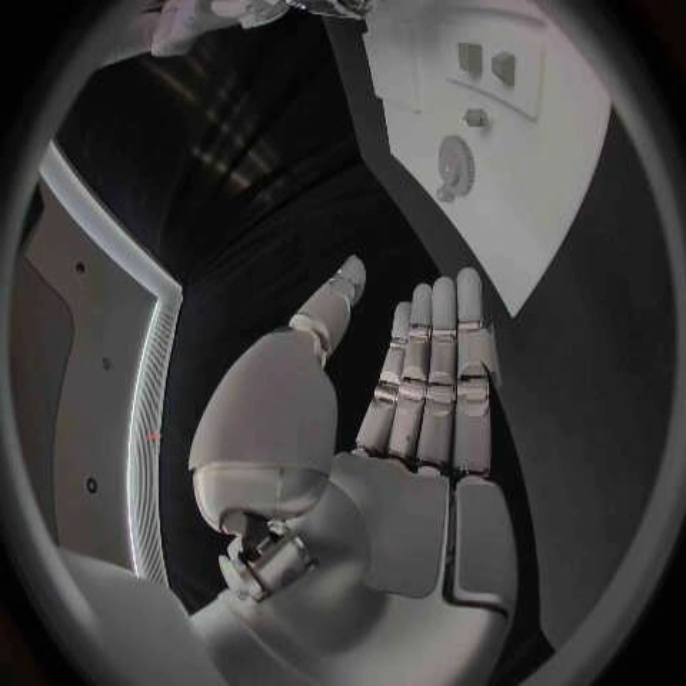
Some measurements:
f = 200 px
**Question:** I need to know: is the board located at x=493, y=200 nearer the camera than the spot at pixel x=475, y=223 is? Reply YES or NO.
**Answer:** YES

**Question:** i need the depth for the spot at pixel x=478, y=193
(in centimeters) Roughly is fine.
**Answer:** Approximately 17 cm

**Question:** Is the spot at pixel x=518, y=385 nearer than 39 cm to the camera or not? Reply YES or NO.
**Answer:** YES

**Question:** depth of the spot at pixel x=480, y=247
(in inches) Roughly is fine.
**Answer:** Approximately 8 in

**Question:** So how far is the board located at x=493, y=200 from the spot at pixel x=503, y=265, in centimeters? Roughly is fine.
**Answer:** Approximately 6 cm

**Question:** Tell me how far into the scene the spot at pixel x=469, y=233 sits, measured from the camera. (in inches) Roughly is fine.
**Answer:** Approximately 9 in

